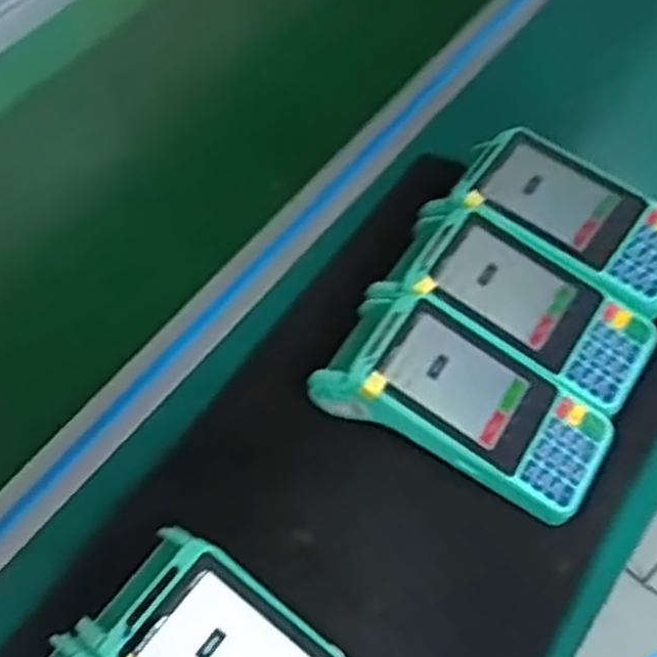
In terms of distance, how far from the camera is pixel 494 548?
18.12 inches

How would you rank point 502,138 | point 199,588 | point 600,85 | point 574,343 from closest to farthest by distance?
1. point 199,588
2. point 574,343
3. point 502,138
4. point 600,85

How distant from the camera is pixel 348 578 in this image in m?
0.449

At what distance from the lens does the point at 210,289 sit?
0.610 metres

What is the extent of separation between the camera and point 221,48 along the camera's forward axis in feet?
3.382

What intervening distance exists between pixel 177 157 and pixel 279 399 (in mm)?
642

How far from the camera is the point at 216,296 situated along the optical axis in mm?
600

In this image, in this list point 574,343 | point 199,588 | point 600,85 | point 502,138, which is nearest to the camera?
point 199,588

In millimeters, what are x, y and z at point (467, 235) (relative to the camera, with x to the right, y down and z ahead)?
(87, -56, 526)

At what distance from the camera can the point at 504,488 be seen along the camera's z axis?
46.1cm

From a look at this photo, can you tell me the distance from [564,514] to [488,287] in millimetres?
147

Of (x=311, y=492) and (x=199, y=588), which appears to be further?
(x=311, y=492)

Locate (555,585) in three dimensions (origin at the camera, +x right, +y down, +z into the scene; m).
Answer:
(0.128, 0.146, 0.451)

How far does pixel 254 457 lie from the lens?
0.466 meters

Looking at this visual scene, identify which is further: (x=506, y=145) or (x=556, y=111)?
(x=556, y=111)

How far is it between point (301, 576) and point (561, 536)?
15.0cm

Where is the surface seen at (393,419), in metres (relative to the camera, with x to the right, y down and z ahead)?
(0.038, 0.054, 0.473)

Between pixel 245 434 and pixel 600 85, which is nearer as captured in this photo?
pixel 245 434

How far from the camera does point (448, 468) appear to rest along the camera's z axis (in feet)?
1.563

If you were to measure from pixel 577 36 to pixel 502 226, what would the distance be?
43.0cm

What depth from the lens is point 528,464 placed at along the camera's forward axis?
0.459 metres

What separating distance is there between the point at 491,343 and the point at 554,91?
0.521 m

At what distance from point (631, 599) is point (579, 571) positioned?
828 millimetres
